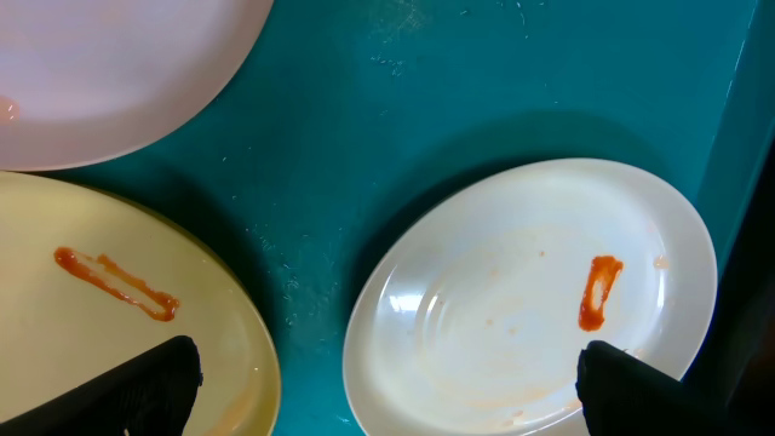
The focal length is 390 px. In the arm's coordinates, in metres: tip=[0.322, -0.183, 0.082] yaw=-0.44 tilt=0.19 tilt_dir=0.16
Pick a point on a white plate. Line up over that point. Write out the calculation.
White plate: pixel (466, 340)
Spot straight below the gripper: (357, 228)
Gap right in the picture ~ 0.054 m
Gap up in the picture ~ -0.064 m
Picture right, in the arm's axes = (cos(yaw), sin(yaw)) = (cos(-0.44), sin(-0.44)) = (0.905, -0.426)
Picture up, in the arm's axes = (-sin(yaw), cos(yaw)) = (0.426, 0.905)
Move = gap right * picture right + gap up * picture up = 0.054 * (0.905, -0.426) + (-0.064) * (0.426, 0.905) = (0.022, -0.081) m
New position = tip + move = (0.322, -0.183) + (0.022, -0.081) = (0.344, -0.264) m
Distance to move = sqrt(0.022**2 + (-0.081)**2) = 0.084 m
Already lined up (within 0.02 m)? 0.084 >= 0.02, so no
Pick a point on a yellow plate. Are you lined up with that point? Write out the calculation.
Yellow plate: pixel (74, 332)
Spot straight below the gripper: (357, 228)
Gap right in the picture ~ -0.125 m
Gap up in the picture ~ -0.044 m
Picture right, in the arm's axes = (cos(yaw), sin(yaw)) = (cos(-0.44), sin(-0.44)) = (0.905, -0.426)
Picture up, in the arm's axes = (-sin(yaw), cos(yaw)) = (0.426, 0.905)
Move = gap right * picture right + gap up * picture up = -0.125 * (0.905, -0.426) + (-0.044) * (0.426, 0.905) = (-0.132, 0.013) m
New position = tip + move = (0.322, -0.183) + (-0.132, 0.013) = (0.190, -0.170) m
Distance to move = sqrt((-0.132)**2 + 0.013**2) = 0.133 m
Lined up (within 0.02 m)? 0.133 >= 0.02, so no
